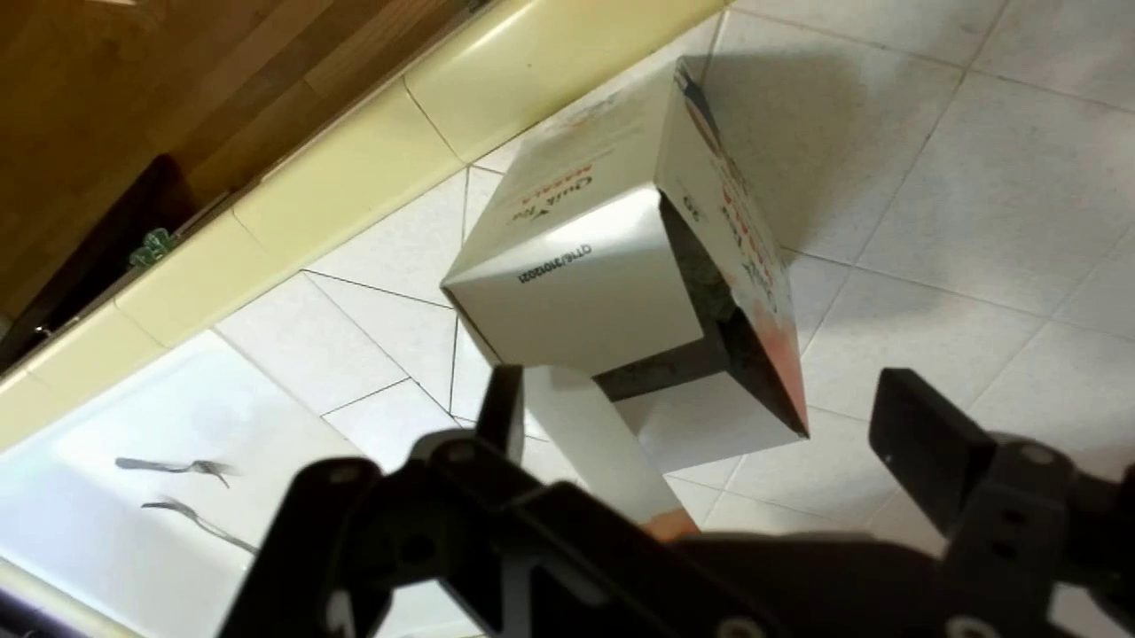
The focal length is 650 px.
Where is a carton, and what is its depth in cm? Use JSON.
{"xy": [616, 280], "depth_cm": 22.6}
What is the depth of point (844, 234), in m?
0.343
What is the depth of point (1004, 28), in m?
0.271
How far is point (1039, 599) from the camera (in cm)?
7.4
